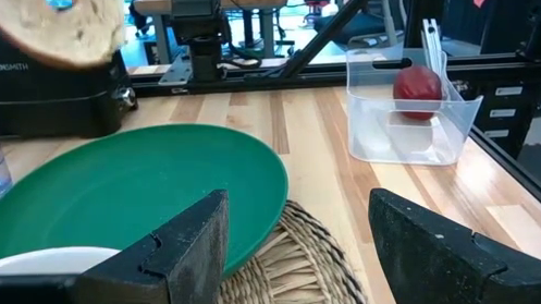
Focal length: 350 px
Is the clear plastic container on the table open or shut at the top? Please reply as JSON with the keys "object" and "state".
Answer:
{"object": "clear plastic container", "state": "open"}
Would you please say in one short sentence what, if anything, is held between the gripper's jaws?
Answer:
The gripper isn't holding anything between its jaws.
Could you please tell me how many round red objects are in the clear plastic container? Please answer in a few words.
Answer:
Just one
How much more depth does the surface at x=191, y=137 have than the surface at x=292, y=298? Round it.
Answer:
15 cm
